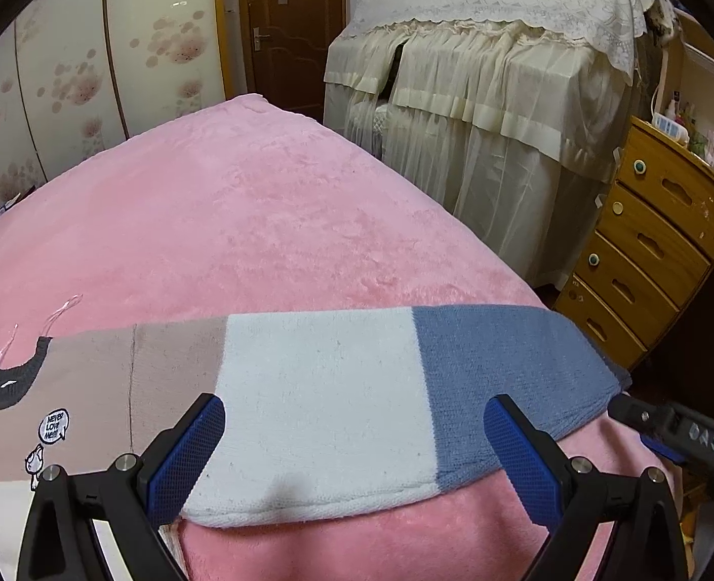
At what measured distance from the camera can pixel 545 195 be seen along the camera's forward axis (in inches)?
26.92

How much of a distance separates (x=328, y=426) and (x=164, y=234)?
12.87 inches

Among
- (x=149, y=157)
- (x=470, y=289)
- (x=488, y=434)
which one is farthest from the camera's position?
(x=149, y=157)

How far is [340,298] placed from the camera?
0.262 meters

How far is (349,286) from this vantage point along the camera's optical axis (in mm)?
272

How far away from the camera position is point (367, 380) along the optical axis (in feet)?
0.660

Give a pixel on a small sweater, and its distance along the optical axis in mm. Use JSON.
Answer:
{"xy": [99, 380], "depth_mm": 192}

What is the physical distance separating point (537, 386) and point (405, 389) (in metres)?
0.099

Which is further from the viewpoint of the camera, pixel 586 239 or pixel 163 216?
pixel 586 239

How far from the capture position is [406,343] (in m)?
0.223

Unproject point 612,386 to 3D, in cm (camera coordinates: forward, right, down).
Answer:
(18.6, 21.4, 7.5)

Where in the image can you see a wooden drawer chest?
[657,249]

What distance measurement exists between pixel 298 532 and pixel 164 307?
0.747 ft

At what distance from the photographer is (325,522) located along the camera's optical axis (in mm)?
141

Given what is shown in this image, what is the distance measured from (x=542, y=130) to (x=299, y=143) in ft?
1.902

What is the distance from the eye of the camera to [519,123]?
651 millimetres

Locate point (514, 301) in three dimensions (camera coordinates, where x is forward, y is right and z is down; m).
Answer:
(0.265, 0.147, 0.008)

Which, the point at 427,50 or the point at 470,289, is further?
the point at 427,50

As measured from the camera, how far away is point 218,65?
1.454 metres

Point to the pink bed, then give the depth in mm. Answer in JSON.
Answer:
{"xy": [251, 209], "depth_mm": 369}
